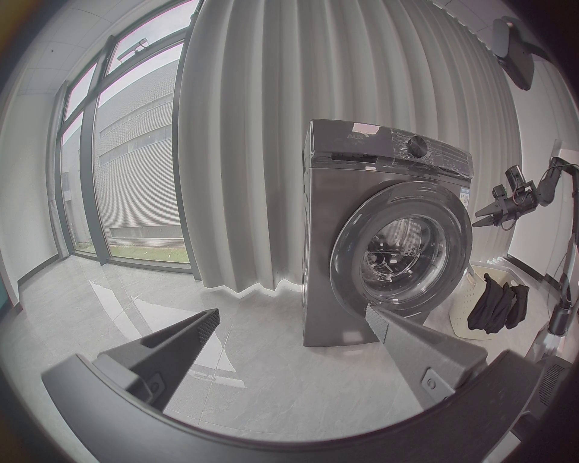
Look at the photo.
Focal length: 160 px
- the spot at pixel (x=332, y=348) camera range (millimetres): 587
- the spot at pixel (x=338, y=227) distance to camera (millimetres): 412
- Euclidean the spot at pixel (x=338, y=227)–the spot at pixel (x=379, y=174) (millimetres): 179
- spatial distance the spot at pixel (x=289, y=139) to the spot at pixel (x=374, y=217) (millimetres): 594
- the spot at pixel (x=285, y=218) depth value (millimetres): 859
- estimated depth of the spot at pixel (x=374, y=217) (millimetres): 368
